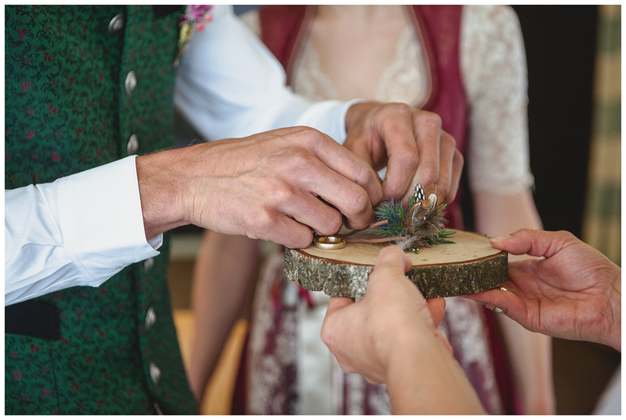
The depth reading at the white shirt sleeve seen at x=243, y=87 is sixty-four centimetres.
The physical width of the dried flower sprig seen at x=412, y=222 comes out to five centimetres.
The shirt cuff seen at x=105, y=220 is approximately eight centimetres in width.
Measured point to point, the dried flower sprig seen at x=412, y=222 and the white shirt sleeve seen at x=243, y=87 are twenty-eight centimetres apart.
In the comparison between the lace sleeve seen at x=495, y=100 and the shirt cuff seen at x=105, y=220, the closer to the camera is the shirt cuff.
